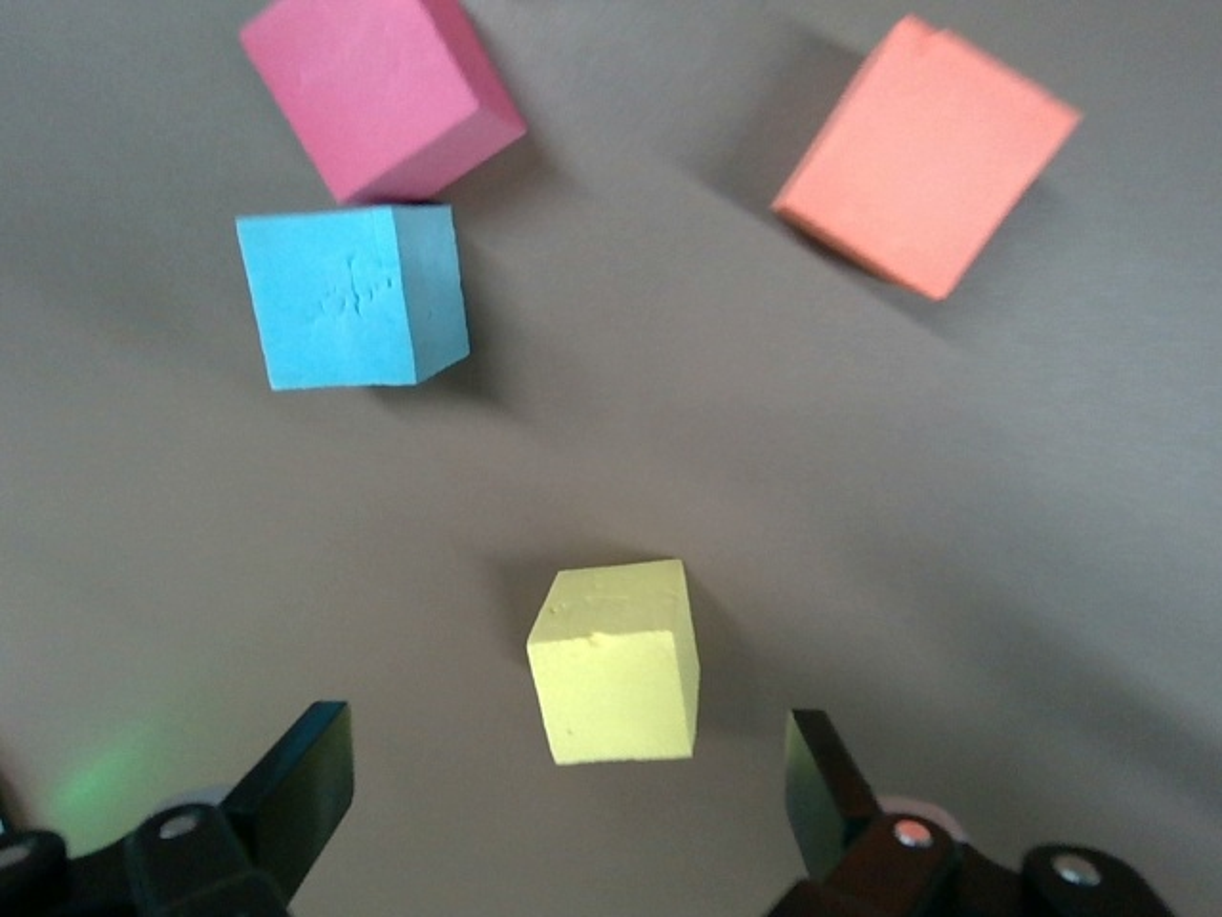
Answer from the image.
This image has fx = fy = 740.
Is it false or true that the pale pink block seen at [392, 96] lies on the side of the orange block seen at [940, 134] opposite the right?
(1) false
(2) true
(2)
If the aim is to nudge the pale pink block seen at [392, 96] so it ends up nearer the orange block seen at [940, 134], should the gripper contact the pale pink block seen at [392, 96] on its right or left side from the camera's perspective?
(1) right
(2) left
(2)
